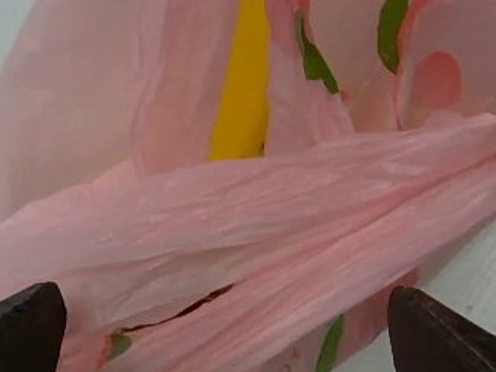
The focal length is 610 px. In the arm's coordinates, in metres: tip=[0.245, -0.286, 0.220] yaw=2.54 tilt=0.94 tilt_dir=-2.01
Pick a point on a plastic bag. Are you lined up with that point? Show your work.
Plastic bag: pixel (234, 303)
Spot straight below the gripper: (227, 300)
Error right in the image ≈ 0.002 m
Error up in the image ≈ -0.001 m
Image right, in the arm's axes = (cos(yaw), sin(yaw)) = (cos(2.54), sin(2.54)) = (-0.824, 0.566)
Image up, in the arm's axes = (-sin(yaw), cos(yaw)) = (-0.566, -0.824)
Move = error right × image right + error up × image up = 0.002 × (-0.824, 0.566) + (-0.001) × (-0.566, -0.824) = (-0.001, 0.002) m
Goal = tip + move = (0.245, -0.286) + (-0.001, 0.002) = (0.244, -0.284) m
Distance to move = √((-0.001)² + 0.002²) = 0.002 m
Lined up (within 0.02 m)? 0.002 < 0.02, so yes
